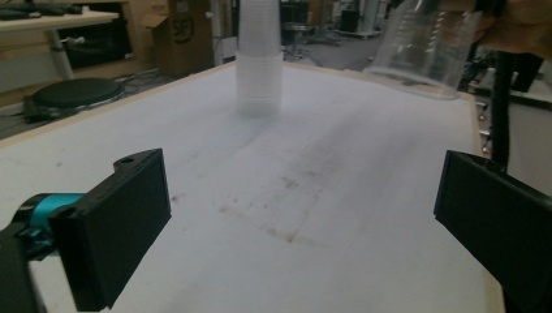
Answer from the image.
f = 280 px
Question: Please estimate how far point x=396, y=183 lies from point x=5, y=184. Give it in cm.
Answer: 40.6 cm

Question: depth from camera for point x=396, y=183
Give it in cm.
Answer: 31.3 cm

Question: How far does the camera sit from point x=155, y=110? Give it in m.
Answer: 0.457 m

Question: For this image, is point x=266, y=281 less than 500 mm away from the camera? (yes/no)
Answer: Yes

